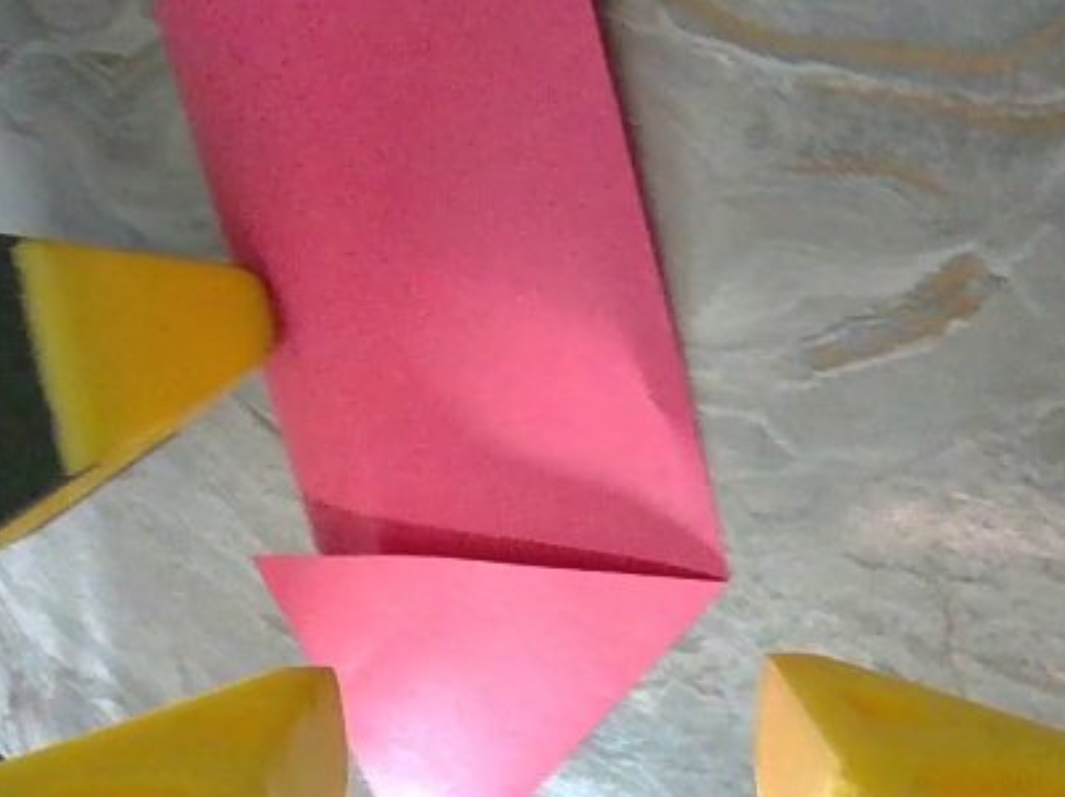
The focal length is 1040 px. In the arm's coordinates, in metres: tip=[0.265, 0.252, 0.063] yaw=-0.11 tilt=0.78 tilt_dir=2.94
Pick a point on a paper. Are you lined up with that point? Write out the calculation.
Paper: pixel (455, 290)
Spot straight below the gripper: (821, 505)
Gap right in the picture ≈ -0.057 m
Gap up in the picture ≈ 0.016 m
Picture right, in the arm's axes = (cos(yaw), sin(yaw)) = (cos(-0.11), sin(-0.11)) = (0.994, -0.110)
Picture up, in the arm's axes = (-sin(yaw), cos(yaw)) = (0.110, 0.994)
Move = gap right * picture right + gap up * picture up = -0.057 * (0.994, -0.110) + 0.016 * (0.110, 0.994) = (-0.055, 0.022) m
Target = tip + move = (0.265, 0.252) + (-0.055, 0.022) = (0.210, 0.274) m
Distance to move = sqrt((-0.055)^2 + 0.022^2) = 0.059 m
Lined up (within 0.02 m)? 0.059 >= 0.02, so no
